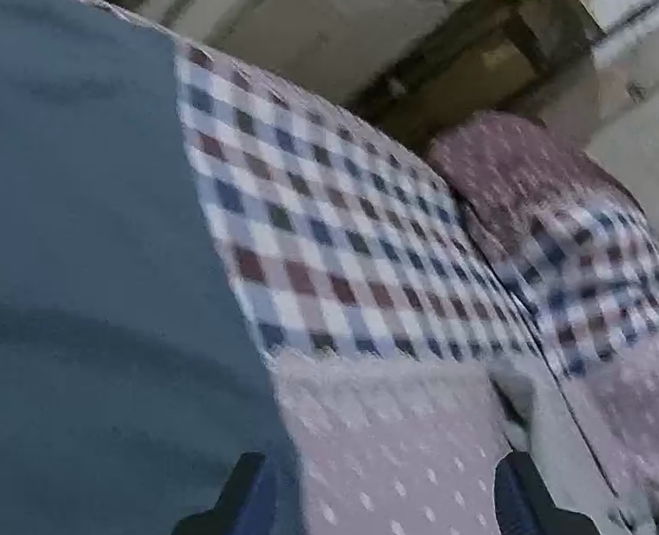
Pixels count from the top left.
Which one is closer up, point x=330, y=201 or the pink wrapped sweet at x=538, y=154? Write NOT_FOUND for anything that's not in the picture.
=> NOT_FOUND
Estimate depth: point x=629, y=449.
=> approx. 61.0 centimeters
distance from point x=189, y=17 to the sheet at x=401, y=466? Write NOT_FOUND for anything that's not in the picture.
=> approx. 88.8 centimeters
